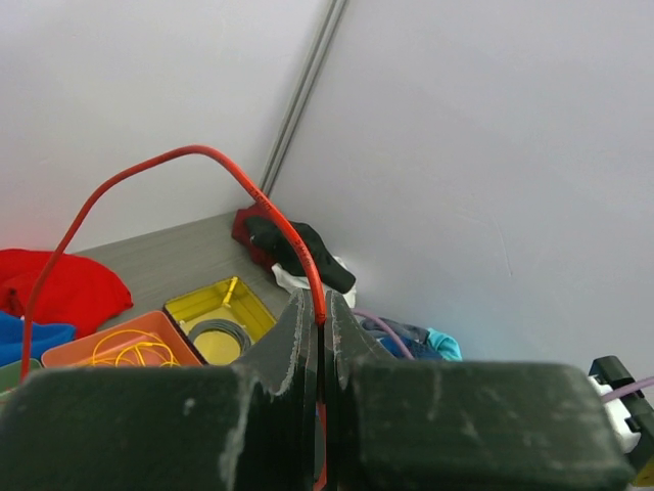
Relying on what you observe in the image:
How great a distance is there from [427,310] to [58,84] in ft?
2.541

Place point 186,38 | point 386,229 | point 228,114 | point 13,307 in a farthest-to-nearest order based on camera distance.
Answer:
point 386,229 > point 228,114 > point 186,38 > point 13,307

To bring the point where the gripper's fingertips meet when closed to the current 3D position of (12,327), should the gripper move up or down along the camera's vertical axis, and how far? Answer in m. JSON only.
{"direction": "down", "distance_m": 0.095}

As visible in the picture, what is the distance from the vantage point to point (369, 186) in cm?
89.3

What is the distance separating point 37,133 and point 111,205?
20.2cm

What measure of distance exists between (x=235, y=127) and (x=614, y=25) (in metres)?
0.677

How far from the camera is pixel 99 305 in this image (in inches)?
26.11

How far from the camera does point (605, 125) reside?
0.608m

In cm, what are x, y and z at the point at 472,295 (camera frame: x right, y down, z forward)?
(29.4, 9.7, 81.5)

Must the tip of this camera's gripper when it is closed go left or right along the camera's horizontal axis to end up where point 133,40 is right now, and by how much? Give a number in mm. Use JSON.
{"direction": "left", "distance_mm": 282}

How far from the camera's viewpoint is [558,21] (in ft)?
1.998

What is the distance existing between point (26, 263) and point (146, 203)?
0.239 meters

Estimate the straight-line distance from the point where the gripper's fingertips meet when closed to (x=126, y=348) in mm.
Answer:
620

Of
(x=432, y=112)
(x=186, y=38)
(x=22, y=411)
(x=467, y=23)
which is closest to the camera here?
(x=22, y=411)

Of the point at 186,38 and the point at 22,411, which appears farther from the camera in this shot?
the point at 186,38

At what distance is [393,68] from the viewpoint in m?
0.784

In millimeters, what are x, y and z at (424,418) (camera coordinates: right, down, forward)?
(8, 14, 32)

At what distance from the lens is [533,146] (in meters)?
0.676

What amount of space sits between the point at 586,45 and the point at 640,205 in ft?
0.839

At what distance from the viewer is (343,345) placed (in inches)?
3.49

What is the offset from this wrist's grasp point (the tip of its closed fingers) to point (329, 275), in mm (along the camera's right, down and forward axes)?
(6, 40, 695)

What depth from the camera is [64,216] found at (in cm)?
69.6

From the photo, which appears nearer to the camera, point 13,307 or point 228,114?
point 13,307

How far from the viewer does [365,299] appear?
985 mm

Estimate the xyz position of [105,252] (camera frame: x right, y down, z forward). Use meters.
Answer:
(-0.443, 0.009, 0.793)

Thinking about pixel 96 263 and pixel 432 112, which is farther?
pixel 432 112

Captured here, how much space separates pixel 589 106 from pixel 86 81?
2.475 feet
